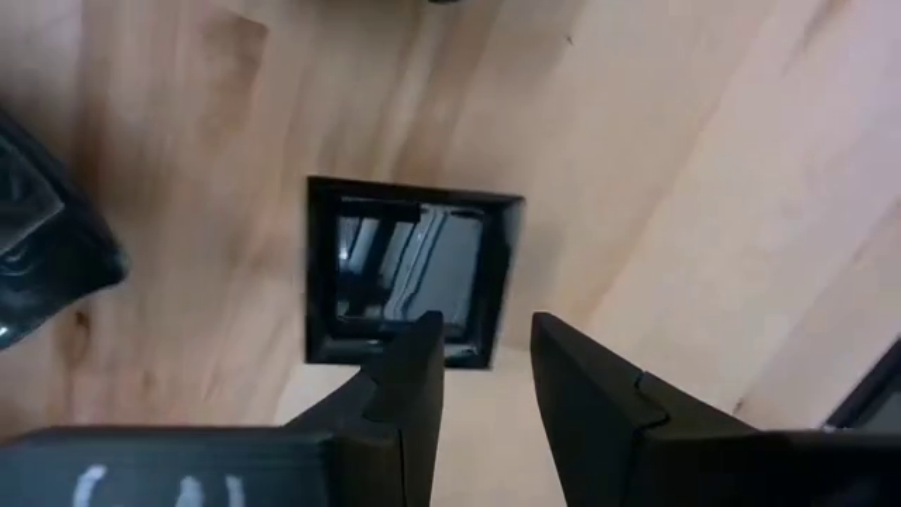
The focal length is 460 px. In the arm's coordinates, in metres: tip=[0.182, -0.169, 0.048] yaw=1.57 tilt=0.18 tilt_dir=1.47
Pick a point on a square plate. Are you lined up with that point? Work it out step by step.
Square plate: pixel (408, 268)
Spot straight below the gripper: (460, 266)
Gap right in the image ≈ -0.018 m
Gap up in the image ≈ 0.000 m
Image right, in the arm's axes = (cos(yaw), sin(yaw)) = (cos(1.57), sin(1.57)) = (0.001, 1.000)
Image up, in the arm's axes = (-sin(yaw), cos(yaw)) = (-1.000, 0.001)
Move = gap right × image right + gap up × image up = -0.018 × (0.001, 1.000) + 0.000 × (-1.000, 0.001) = (0.000, -0.018) m
Goal = tip + move = (0.182, -0.169) + (0.000, -0.018) = (0.182, -0.187) m
Length of the move = √(0.000² + (-0.018)²) = 0.018 m
Lined up (within 0.02 m)? 0.018 < 0.02, so yes
